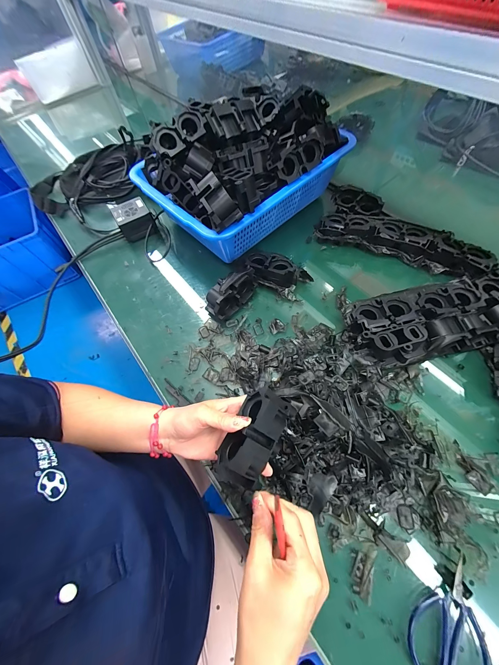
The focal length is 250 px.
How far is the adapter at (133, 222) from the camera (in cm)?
58.2
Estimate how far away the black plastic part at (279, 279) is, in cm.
47.8
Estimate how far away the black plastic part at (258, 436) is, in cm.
27.4
